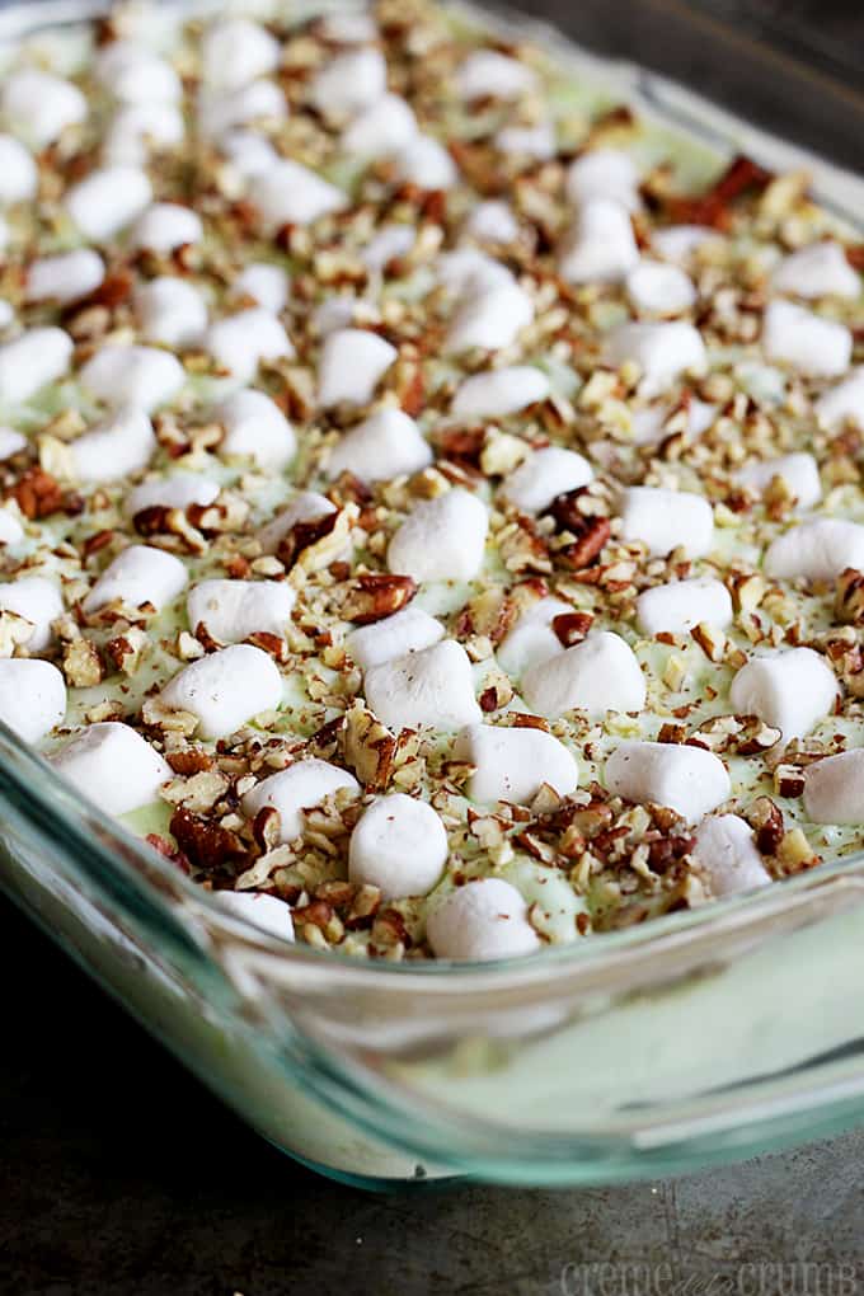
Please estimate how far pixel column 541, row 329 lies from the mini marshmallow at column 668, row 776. About 9.2 cm
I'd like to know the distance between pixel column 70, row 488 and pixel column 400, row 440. About 4.2 cm
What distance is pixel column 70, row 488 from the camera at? About 35.5 cm
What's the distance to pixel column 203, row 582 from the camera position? About 33.7 cm
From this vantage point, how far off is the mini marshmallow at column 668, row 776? About 30.9 cm
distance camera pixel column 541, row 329 About 38.0 cm
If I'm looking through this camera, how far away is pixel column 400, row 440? About 35.4 cm
